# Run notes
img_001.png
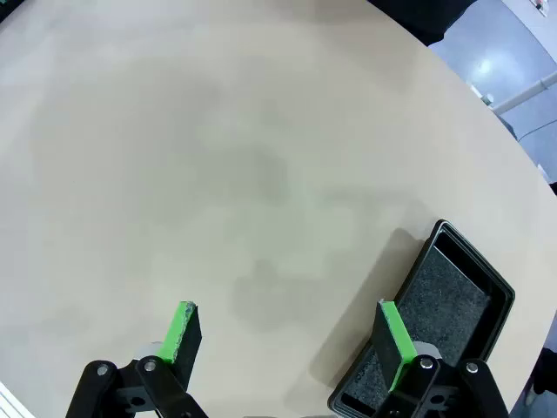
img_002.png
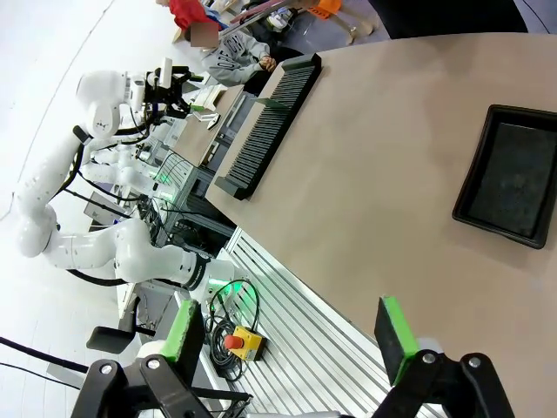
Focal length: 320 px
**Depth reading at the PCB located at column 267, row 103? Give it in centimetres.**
About 95.0 cm

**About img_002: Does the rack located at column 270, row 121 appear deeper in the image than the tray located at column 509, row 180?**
Yes

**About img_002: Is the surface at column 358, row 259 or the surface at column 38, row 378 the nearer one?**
The surface at column 358, row 259

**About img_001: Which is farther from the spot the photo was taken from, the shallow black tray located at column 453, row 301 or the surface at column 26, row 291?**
The shallow black tray located at column 453, row 301

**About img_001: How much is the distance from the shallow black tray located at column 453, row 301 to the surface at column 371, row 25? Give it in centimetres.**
About 31.5 cm

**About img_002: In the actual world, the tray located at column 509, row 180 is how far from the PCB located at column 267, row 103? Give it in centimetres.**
About 76.8 cm

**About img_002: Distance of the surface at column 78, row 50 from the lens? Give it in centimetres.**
About 347.9 cm

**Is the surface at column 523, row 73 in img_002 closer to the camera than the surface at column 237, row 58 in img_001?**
No

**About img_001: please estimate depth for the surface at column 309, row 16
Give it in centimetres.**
About 29.5 cm

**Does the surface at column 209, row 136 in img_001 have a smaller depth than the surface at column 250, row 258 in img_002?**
Yes

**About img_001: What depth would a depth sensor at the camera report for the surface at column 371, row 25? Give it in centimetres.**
About 30.8 cm

